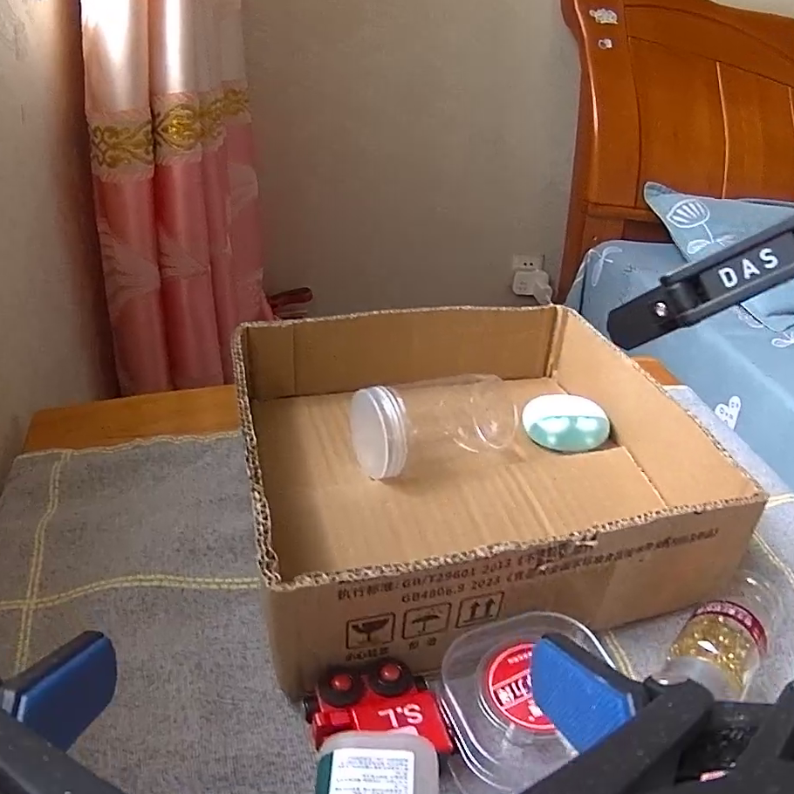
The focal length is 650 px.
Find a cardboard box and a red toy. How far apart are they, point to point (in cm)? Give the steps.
Cardboard box: at (628, 530), depth ≈ 25.6 cm
Red toy: at (381, 696), depth ≈ 25.8 cm
Offset in the image plane ≈ 12.6 cm
Depth offset = 25.8 − 25.6 = 0.2 cm
Total distance = √(offset in the image plane² + depth offset²) = √(12.6² + 0.2²) = 12.6 cm
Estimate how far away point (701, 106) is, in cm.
107.1
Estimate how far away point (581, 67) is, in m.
1.134
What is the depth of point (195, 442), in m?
0.438
